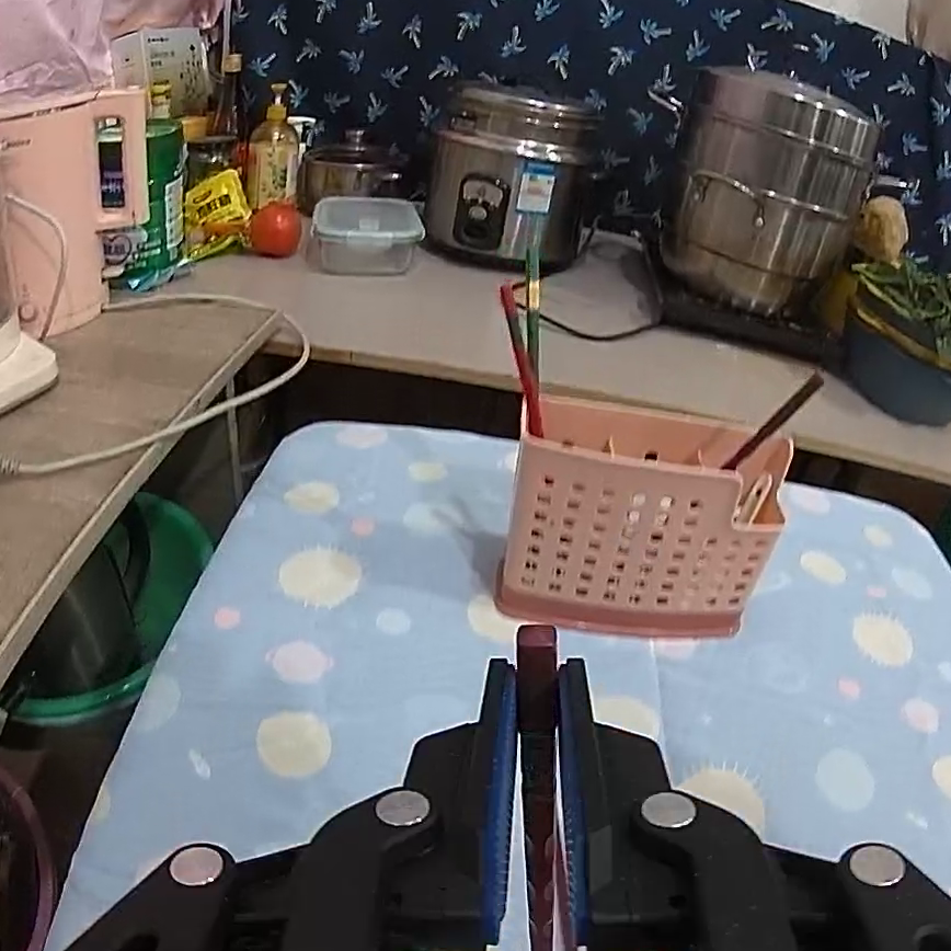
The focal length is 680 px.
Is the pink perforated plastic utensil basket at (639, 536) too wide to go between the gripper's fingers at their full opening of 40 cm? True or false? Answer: false
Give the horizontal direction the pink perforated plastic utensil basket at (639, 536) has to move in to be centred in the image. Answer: left
